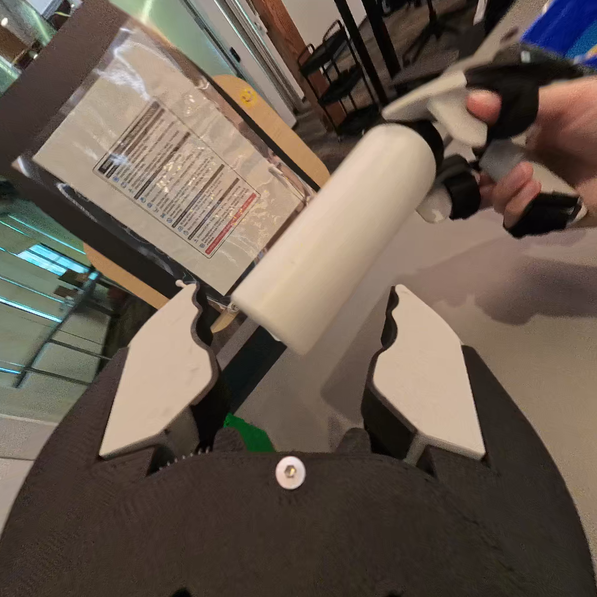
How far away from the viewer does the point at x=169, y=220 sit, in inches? Around 14.2 in.
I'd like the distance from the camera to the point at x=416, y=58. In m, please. Maybe 2.183 m.
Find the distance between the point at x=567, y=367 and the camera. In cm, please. Maybe 23.1 cm.
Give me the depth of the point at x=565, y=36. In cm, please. Around 36.8 cm.
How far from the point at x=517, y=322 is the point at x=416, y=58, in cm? approx 295.9 cm
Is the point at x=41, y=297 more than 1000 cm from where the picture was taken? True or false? False
